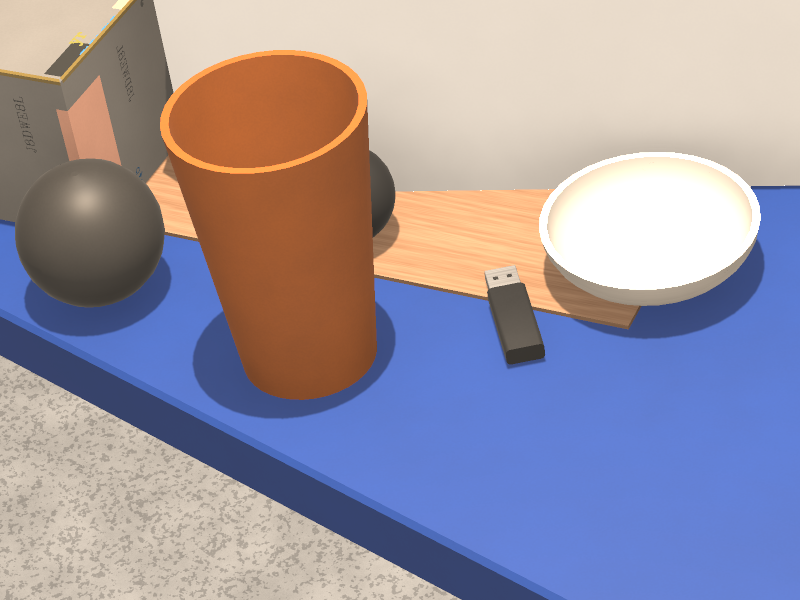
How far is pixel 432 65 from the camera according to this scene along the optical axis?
0.920 m

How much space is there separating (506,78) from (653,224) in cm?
7.9

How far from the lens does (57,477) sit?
76.67 inches

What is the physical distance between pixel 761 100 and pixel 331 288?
188 mm

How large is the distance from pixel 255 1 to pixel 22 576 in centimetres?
103.7

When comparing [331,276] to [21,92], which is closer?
[331,276]

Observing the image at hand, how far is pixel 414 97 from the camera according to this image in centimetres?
93.1

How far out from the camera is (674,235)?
91.4 centimetres

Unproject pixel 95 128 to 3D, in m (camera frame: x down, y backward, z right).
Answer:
(-0.067, -0.941, -0.119)

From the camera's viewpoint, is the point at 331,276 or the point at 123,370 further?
the point at 123,370

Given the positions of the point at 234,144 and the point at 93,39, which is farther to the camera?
the point at 93,39

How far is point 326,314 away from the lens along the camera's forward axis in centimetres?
84.9

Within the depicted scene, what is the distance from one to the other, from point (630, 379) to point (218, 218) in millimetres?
161

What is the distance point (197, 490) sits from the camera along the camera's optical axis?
191.6cm

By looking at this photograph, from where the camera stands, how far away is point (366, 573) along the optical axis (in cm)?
182.5

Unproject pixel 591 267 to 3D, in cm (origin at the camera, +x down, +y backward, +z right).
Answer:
(-1.2, -90.4, 7.2)

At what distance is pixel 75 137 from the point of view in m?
0.929
